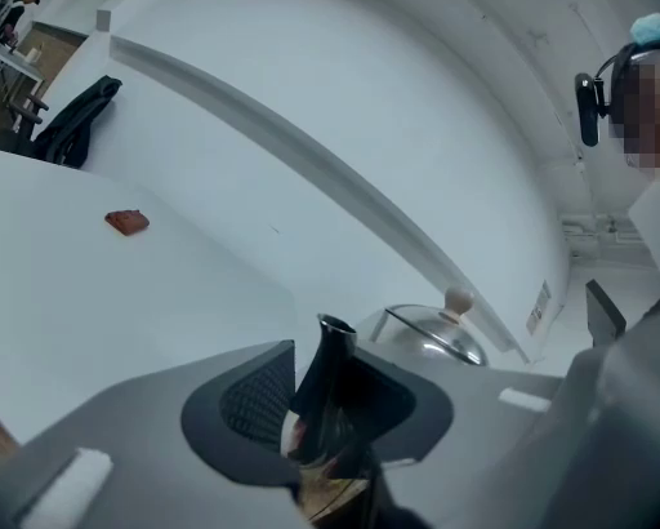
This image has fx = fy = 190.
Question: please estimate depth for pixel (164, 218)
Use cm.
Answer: 62.2

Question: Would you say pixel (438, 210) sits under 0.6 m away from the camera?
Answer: Nope

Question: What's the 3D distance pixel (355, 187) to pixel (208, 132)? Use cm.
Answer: 85.5

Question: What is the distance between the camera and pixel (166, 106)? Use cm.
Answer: 68.6

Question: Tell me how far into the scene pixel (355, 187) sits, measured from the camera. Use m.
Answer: 0.994

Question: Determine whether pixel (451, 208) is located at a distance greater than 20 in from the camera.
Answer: Yep

